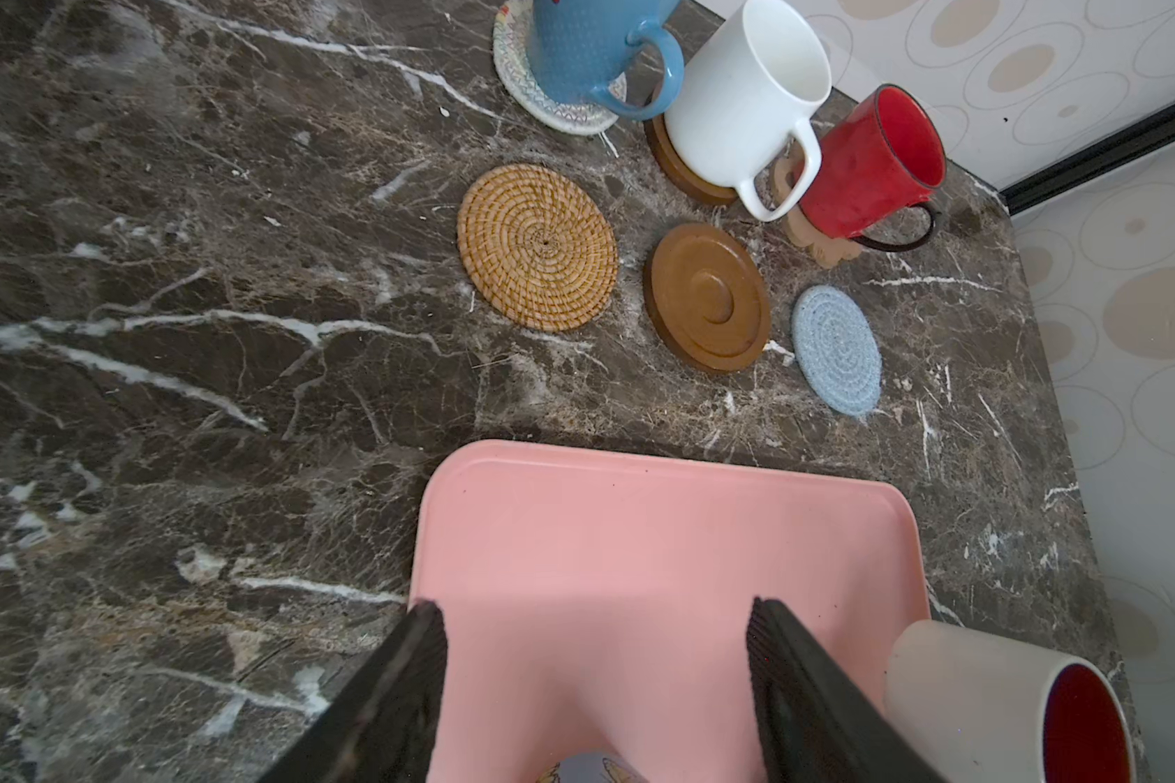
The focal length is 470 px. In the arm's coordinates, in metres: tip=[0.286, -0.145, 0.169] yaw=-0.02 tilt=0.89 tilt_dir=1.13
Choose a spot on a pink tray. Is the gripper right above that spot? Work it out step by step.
Pink tray: pixel (595, 563)
Going straight down, the gripper lands at: (443, 578)
Gap right in the picture ~ 0.082 m
Gap up in the picture ~ 0.005 m
Picture right, in the arm's axes = (cos(yaw), sin(yaw)) = (cos(-0.02), sin(-0.02)) = (1.000, -0.020)
Picture up, in the arm's axes = (-sin(yaw), cos(yaw)) = (0.020, 1.000)
Move = gap right * picture right + gap up * picture up = 0.082 * (1.000, -0.020) + 0.005 * (0.020, 1.000) = (0.082, 0.003) m
Goal = tip + move = (0.286, -0.145) + (0.082, 0.003) = (0.368, -0.142) m
Distance to move = sqrt(0.082**2 + 0.003**2) = 0.082 m
Lined up (within 0.02 m)? 0.082 >= 0.02, so no
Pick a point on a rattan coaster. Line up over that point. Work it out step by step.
Rattan coaster: pixel (534, 232)
Going straight down, the gripper lands at: (443, 578)
Gap right in the picture ~ 0.037 m
Gap up in the picture ~ 0.190 m
Picture right, in the arm's axes = (cos(yaw), sin(yaw)) = (cos(-0.02), sin(-0.02)) = (1.000, -0.020)
Picture up, in the arm's axes = (-sin(yaw), cos(yaw)) = (0.020, 1.000)
Move = gap right * picture right + gap up * picture up = 0.037 * (1.000, -0.020) + 0.190 * (0.020, 1.000) = (0.041, 0.189) m
Goal = tip + move = (0.286, -0.145) + (0.041, 0.189) = (0.327, 0.044) m
Distance to move = sqrt(0.041**2 + 0.189**2) = 0.193 m
Lined up already (within 0.02 m)? 0.193 >= 0.02, so no
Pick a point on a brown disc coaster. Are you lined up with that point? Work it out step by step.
Brown disc coaster: pixel (706, 299)
Going straight down, the gripper lands at: (443, 578)
Gap right in the picture ~ 0.172 m
Gap up in the picture ~ 0.172 m
Picture right, in the arm's axes = (cos(yaw), sin(yaw)) = (cos(-0.02), sin(-0.02)) = (1.000, -0.020)
Picture up, in the arm's axes = (-sin(yaw), cos(yaw)) = (0.020, 1.000)
Move = gap right * picture right + gap up * picture up = 0.172 * (1.000, -0.020) + 0.172 * (0.020, 1.000) = (0.175, 0.169) m
Goal = tip + move = (0.286, -0.145) + (0.175, 0.169) = (0.461, 0.024) m
Distance to move = sqrt(0.175**2 + 0.169**2) = 0.243 m
Lined up (within 0.02 m)? 0.243 >= 0.02, so no
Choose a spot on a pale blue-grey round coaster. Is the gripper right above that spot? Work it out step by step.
Pale blue-grey round coaster: pixel (836, 351)
Going straight down, the gripper lands at: (443, 578)
Gap right in the picture ~ 0.308 m
Gap up in the picture ~ 0.155 m
Picture right, in the arm's axes = (cos(yaw), sin(yaw)) = (cos(-0.02), sin(-0.02)) = (1.000, -0.020)
Picture up, in the arm's axes = (-sin(yaw), cos(yaw)) = (0.020, 1.000)
Move = gap right * picture right + gap up * picture up = 0.308 * (1.000, -0.020) + 0.155 * (0.020, 1.000) = (0.311, 0.149) m
Goal = tip + move = (0.286, -0.145) + (0.311, 0.149) = (0.597, 0.004) m
Distance to move = sqrt(0.311**2 + 0.149**2) = 0.345 m
Lined up (within 0.02 m)? 0.345 >= 0.02, so no
